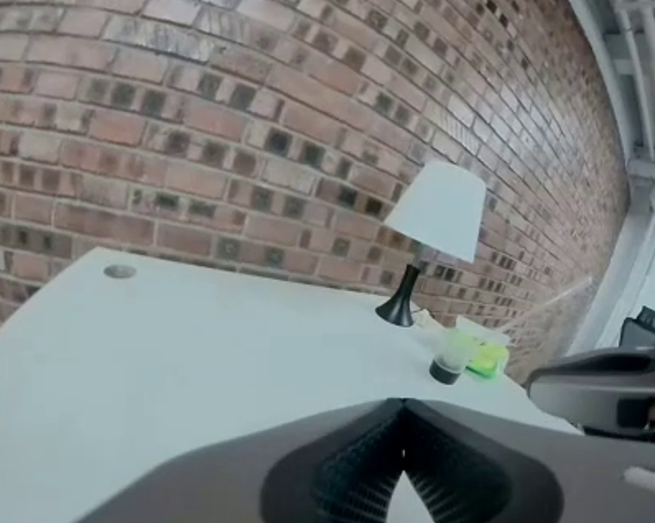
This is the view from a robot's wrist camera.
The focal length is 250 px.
| larger camera distance the spot at (x=247, y=122) or the spot at (x=520, y=135) | spot at (x=520, y=135) |
| estimated 3D distance, the spot at (x=534, y=357) to the spot at (x=433, y=120) (mm) | 2012 |
| distance the spot at (x=247, y=122) to the spot at (x=626, y=311) (mm) | 3365 |
